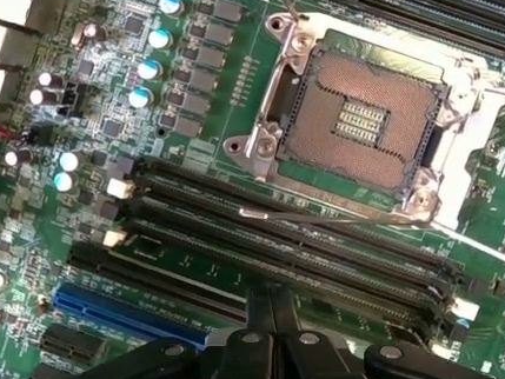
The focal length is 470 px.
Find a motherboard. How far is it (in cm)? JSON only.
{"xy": [190, 115], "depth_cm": 20.3}
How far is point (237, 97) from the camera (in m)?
0.20
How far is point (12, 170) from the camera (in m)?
0.21
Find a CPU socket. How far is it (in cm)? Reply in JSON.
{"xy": [397, 130], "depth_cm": 19.8}
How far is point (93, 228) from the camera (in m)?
0.21
